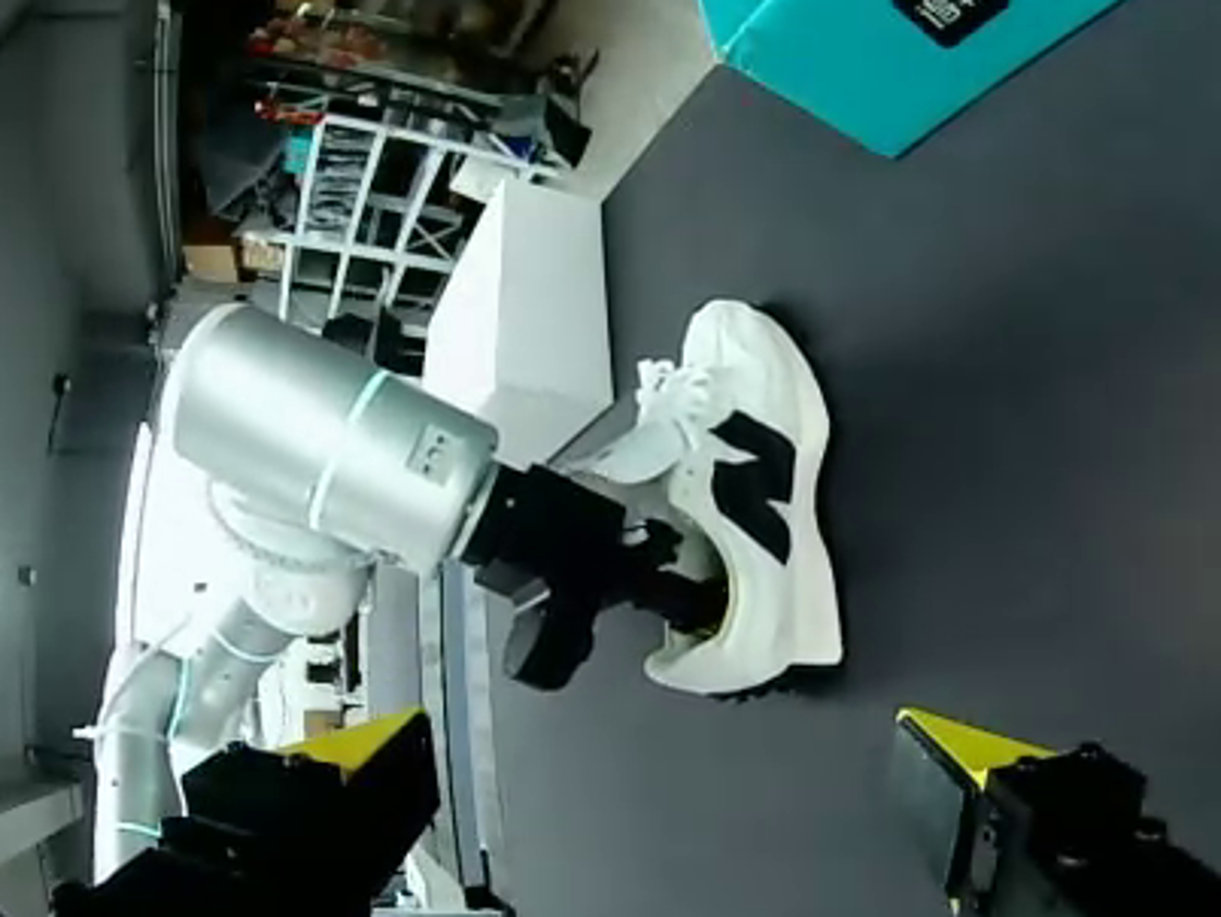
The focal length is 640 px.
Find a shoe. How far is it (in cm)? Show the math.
Pixel: (730, 426)
Endpoints: (679, 364), (781, 673)
Size in the image = sqrt((781 - 679)**2 + (673 - 364)**2) = 325 px
Physical size ~ 21.9 cm
Depth = focal length * physical size / size in the image = 640 * 21.9 / 325 = 43.1 cm
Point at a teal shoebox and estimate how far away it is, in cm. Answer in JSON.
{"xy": [873, 16], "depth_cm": 27.3}
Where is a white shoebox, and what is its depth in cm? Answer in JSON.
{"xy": [520, 356], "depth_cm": 65.1}
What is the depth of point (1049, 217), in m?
0.290
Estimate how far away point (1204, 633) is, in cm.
20.8
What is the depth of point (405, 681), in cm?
165.1
